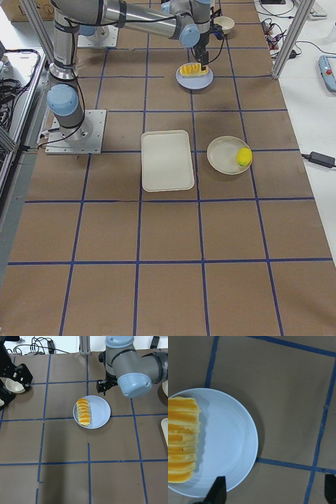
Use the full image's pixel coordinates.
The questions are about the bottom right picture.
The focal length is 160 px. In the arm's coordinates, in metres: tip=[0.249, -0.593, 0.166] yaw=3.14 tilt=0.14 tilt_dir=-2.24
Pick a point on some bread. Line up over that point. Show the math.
Bread: pixel (177, 438)
Spot straight below the gripper: (261, 448)
Gap right in the image ≈ -0.140 m
Gap up in the image ≈ 0.031 m
Image right, in the arm's axes = (cos(yaw), sin(yaw)) = (cos(3.14), sin(3.14)) = (-1.000, 0.002)
Image up, in the arm's axes = (-sin(yaw), cos(yaw)) = (-0.002, -1.000)
Move = gap right × image right + gap up × image up = -0.140 × (-1.000, 0.002) + 0.031 × (-0.002, -1.000) = (0.140, -0.031) m
New position = tip + move = (0.249, -0.593) + (0.140, -0.031) = (0.389, -0.624) m
Length of the move = √(0.140² + (-0.031)²) = 0.143 m
Lined up to begin with (within 0.02 m)? 0.143 ≥ 0.02, so no
